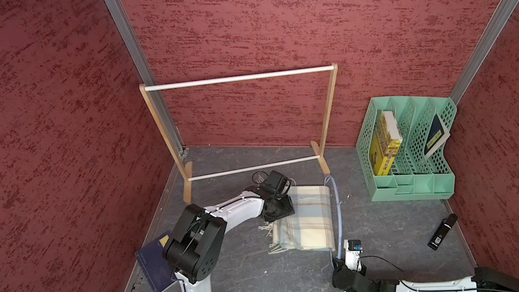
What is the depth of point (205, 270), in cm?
50.1
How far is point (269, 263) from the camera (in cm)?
88.5
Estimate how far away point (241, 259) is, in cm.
89.2
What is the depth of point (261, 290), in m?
0.829
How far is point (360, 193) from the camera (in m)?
1.078
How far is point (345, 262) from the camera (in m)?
0.756
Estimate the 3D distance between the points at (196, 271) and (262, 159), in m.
0.754
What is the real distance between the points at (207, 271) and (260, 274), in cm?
38.3
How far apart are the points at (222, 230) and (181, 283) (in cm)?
16.3
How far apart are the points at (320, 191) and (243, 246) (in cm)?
36.0
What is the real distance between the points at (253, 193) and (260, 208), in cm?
4.6
